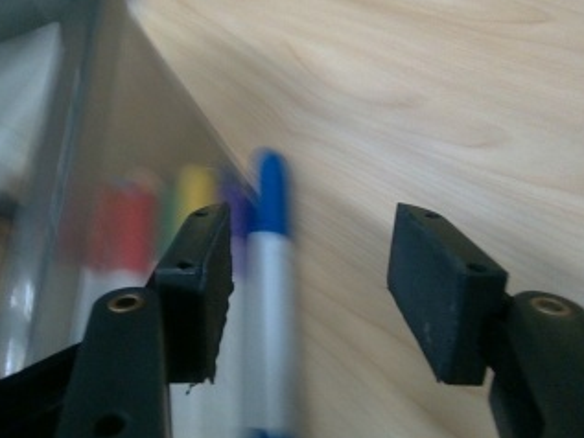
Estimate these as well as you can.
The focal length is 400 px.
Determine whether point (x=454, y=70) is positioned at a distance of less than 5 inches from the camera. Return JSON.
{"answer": false}
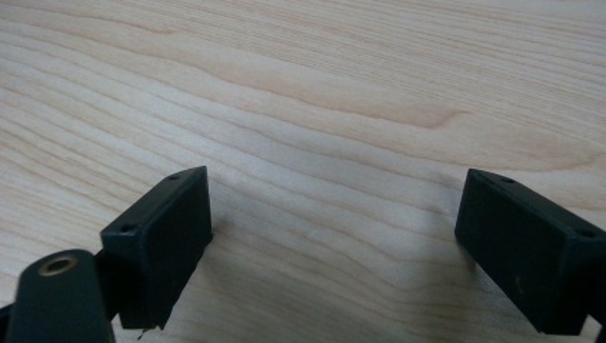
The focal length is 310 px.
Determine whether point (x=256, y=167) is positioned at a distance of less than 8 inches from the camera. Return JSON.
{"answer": true}
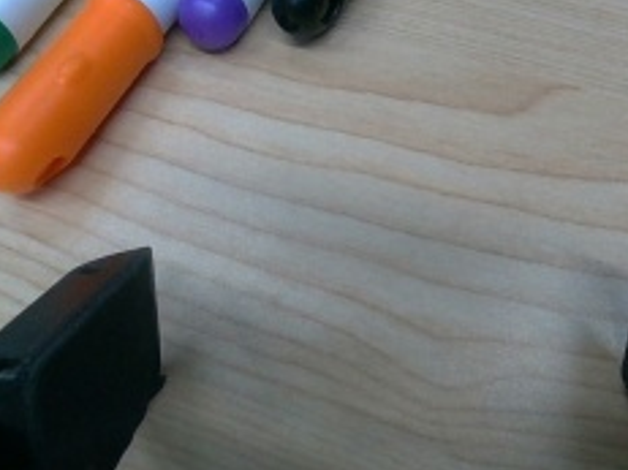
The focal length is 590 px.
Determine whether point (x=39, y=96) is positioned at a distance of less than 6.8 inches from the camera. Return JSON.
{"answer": true}
